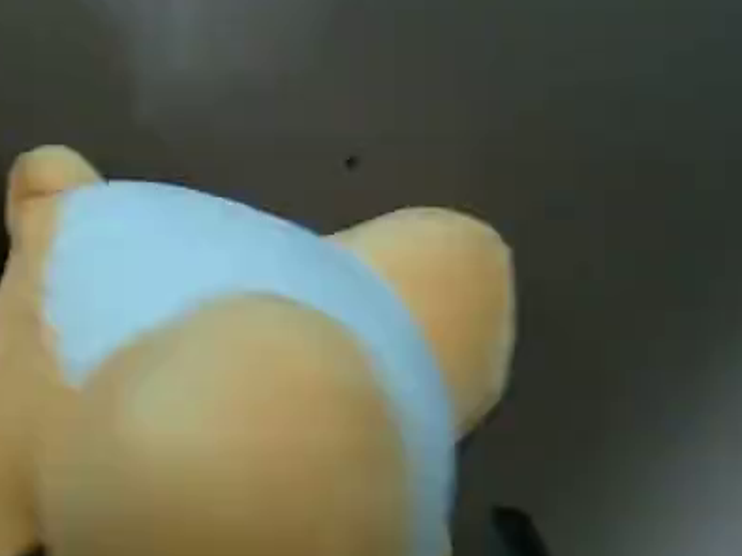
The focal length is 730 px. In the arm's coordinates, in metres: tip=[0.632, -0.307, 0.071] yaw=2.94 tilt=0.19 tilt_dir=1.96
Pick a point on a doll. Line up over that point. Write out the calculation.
Doll: pixel (215, 402)
Where the gripper would land: (299, 526)
Offset right in the picture ≈ -0.014 m
Offset up in the picture ≈ 0.042 m
Picture right, in the arm's axes = (cos(yaw), sin(yaw)) = (cos(2.94), sin(2.94)) = (-0.980, 0.200)
Picture up, in the arm's axes = (-sin(yaw), cos(yaw)) = (-0.200, -0.980)
Move = offset right × picture right + offset up × picture up = -0.014 × (-0.980, 0.200) + 0.042 × (-0.200, -0.980) = (0.005, -0.044) m
New position = tip + move = (0.632, -0.307) + (0.005, -0.044) = (0.637, -0.351) m
Length of the move = √(0.005² + (-0.044)²) = 0.044 m
Already lined up (within 0.02 m)? 0.044 ≥ 0.02, so no
